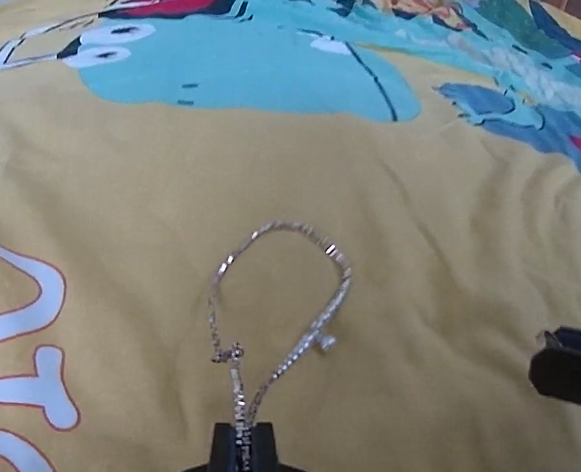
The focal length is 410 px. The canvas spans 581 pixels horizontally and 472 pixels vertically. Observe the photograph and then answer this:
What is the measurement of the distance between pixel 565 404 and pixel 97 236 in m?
0.27

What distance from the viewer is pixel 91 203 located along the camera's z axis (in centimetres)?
21.3

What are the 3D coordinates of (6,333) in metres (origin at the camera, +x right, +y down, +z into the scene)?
(-0.126, 0.038, 0.147)

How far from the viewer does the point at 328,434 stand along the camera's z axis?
0.483 ft

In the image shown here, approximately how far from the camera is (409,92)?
1.259ft

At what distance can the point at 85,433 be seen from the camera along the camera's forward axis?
12.8 centimetres

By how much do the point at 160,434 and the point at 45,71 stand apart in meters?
0.37

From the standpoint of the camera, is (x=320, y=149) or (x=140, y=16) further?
(x=140, y=16)

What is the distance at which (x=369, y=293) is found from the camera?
0.20 meters

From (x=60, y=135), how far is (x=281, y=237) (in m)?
0.18

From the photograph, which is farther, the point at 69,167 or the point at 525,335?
the point at 69,167

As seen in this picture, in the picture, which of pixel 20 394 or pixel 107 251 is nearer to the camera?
pixel 20 394

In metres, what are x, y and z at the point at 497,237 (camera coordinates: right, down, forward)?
(0.138, -0.005, 0.251)

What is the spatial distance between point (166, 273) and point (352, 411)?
10.6 centimetres

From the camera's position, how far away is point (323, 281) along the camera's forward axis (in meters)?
0.20

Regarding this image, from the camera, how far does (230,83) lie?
1.083ft

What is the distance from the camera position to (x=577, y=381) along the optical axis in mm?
111
